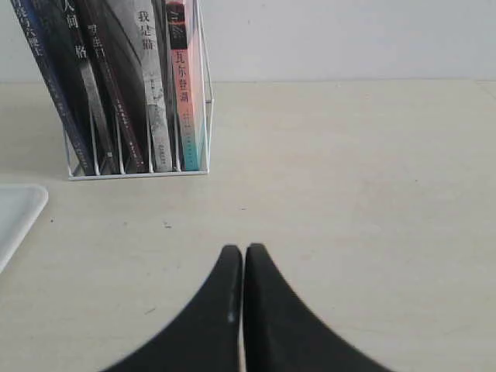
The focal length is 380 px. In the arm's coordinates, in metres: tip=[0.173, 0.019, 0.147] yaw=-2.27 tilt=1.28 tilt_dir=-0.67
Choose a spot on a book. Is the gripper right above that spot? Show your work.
Book: at (52, 61)
Going straight down, the gripper lands: below the image
Gap right in the image ~ -0.192 m
Gap up in the image ~ 0.288 m
Image right, in the arm's axes = (cos(yaw), sin(yaw)) = (cos(-2.27), sin(-2.27)) = (-0.644, -0.765)
Image up, in the arm's axes = (-sin(yaw), cos(yaw)) = (0.765, -0.644)
Move = gap right * image right + gap up * image up = -0.192 * (-0.644, -0.765) + 0.288 * (0.765, -0.644) = (0.344, -0.039) m
Goal = tip + move = (0.173, 0.019) + (0.344, -0.039) = (0.517, -0.020) m
Length of the move = sqrt(0.344**2 + (-0.039)**2) = 0.346 m
Lined up (within 0.02 m)? 0.346 >= 0.02, so no
